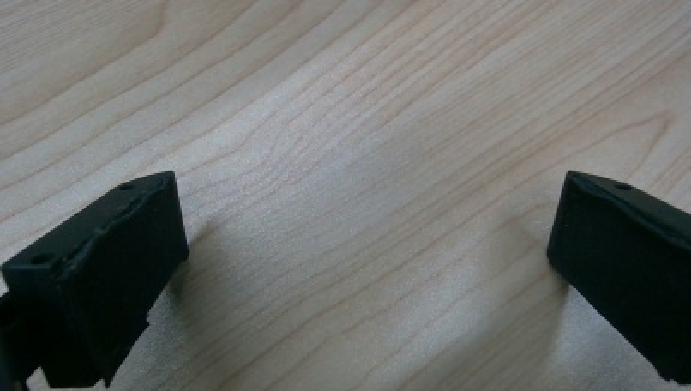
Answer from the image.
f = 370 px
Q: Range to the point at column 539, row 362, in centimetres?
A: 8.8 centimetres
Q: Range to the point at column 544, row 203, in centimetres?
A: 10.3 centimetres
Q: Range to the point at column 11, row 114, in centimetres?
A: 11.0 centimetres
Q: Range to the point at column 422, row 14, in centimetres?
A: 12.8 centimetres
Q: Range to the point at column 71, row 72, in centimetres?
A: 11.6 centimetres
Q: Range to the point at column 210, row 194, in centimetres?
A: 10.2 centimetres
